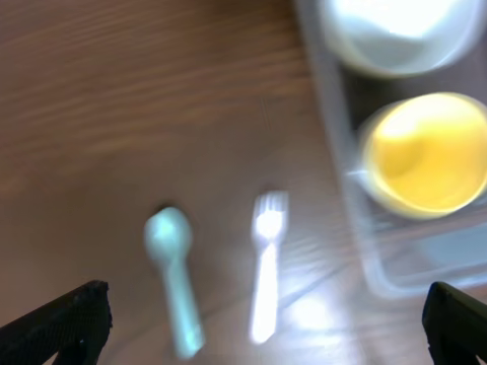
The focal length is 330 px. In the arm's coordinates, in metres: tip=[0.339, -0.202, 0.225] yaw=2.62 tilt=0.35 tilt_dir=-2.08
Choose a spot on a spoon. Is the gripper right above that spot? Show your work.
Spoon: pixel (168, 236)
Where the gripper would land: (261, 190)
Gap right in the picture ≈ -0.094 m
Gap up in the picture ≈ -0.047 m
Picture right, in the arm's axes = (cos(yaw), sin(yaw)) = (cos(2.62), sin(2.62)) = (-0.867, 0.498)
Picture up, in the arm's axes = (-sin(yaw), cos(yaw)) = (-0.498, -0.867)
Move = gap right × picture right + gap up × picture up = -0.094 × (-0.867, 0.498) + (-0.047) × (-0.498, -0.867) = (0.105, -0.006) m
New position = tip + move = (0.339, -0.202) + (0.105, -0.006) = (0.444, -0.208) m
Distance to move = √(0.105² + (-0.006)²) = 0.105 m
Lined up (within 0.02 m)? 0.105 ≥ 0.02, so no
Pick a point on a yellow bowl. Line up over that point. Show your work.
Yellow bowl: pixel (461, 152)
Where the gripper would land: (261, 190)
Gap right in the picture ≈ 0.140 m
Gap up in the picture ≈ 0.043 m
Picture right, in the arm's axes = (cos(yaw), sin(yaw)) = (cos(2.62), sin(2.62)) = (-0.867, 0.498)
Picture up, in the arm's axes = (-sin(yaw), cos(yaw)) = (-0.498, -0.867)
Move = gap right × picture right + gap up × picture up = 0.140 × (-0.867, 0.498) + 0.043 × (-0.498, -0.867) = (-0.143, 0.032) m
New position = tip + move = (0.339, -0.202) + (-0.143, 0.032) = (0.196, -0.170) m
Distance to move = √((-0.143)² + 0.032²) = 0.147 m
Lined up to begin with (within 0.02 m)? 0.147 ≥ 0.02, so no
